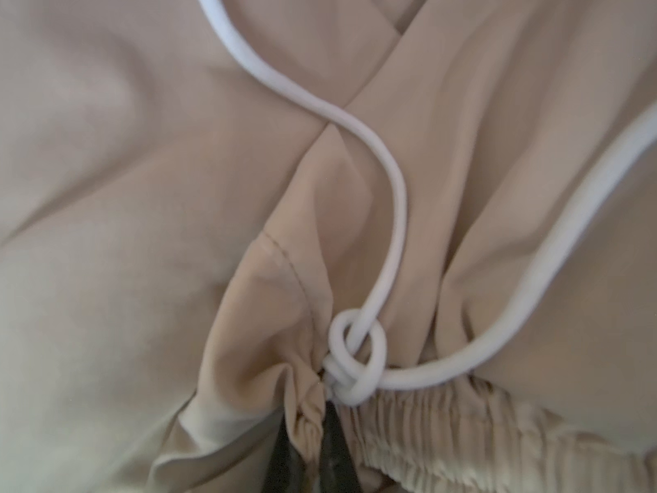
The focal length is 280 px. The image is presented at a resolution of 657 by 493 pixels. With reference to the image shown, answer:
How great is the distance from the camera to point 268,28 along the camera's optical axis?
86 mm

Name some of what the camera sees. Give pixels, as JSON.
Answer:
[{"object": "white drawstring", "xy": [400, 206]}, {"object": "gathered elastic waistband", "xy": [478, 426]}]

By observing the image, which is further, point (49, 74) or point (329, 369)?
point (329, 369)

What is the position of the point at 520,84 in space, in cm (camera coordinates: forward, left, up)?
(9.7, -6.2, 4.9)

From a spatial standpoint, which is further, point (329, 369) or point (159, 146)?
point (329, 369)

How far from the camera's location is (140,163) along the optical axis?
7.2 centimetres

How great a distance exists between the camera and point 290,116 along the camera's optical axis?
89 millimetres

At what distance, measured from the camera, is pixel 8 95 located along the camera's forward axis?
0.068 m

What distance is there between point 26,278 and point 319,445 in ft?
0.279

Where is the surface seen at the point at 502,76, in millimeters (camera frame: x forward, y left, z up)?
(98, -57, 52)

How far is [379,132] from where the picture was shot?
10.0cm

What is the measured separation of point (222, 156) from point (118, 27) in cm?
4.1

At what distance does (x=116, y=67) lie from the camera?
0.071 metres

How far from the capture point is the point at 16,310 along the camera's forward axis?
62 millimetres

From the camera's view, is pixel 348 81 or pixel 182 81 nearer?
pixel 182 81

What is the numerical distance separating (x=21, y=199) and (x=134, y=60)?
44 mm

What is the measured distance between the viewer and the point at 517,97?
96 millimetres
